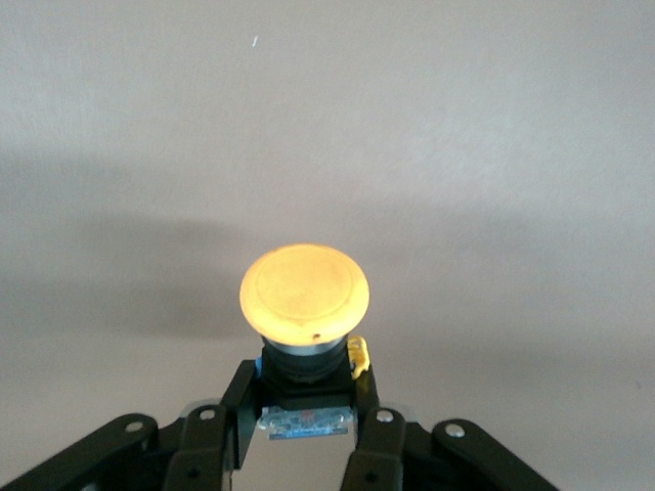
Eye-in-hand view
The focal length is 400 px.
Need depth of pixel [490, 53] from the camera. Reply in plain English.
Close to 26.7 centimetres.
depth of pixel [425, 260]
Reply in plain English.
It's 29.1 centimetres away.
Distance of pixel [207, 427] from the lens? Reply in plain English.
11.2 centimetres, roughly.
Pick the nearer of pixel [55, 291] and pixel [557, 360]. Reply in plain English.
It's pixel [55, 291].
distance camera pixel [329, 179]
Reply in plain English.
It's roughly 26.8 centimetres from the lens.
Quick one: depth of pixel [169, 336]? Reply in plain English.
Roughly 27.2 centimetres from the viewpoint.
What is the Euclidean distance between pixel [55, 291] and pixel [425, 260]? Reply in plain English.
Around 25.1 centimetres.
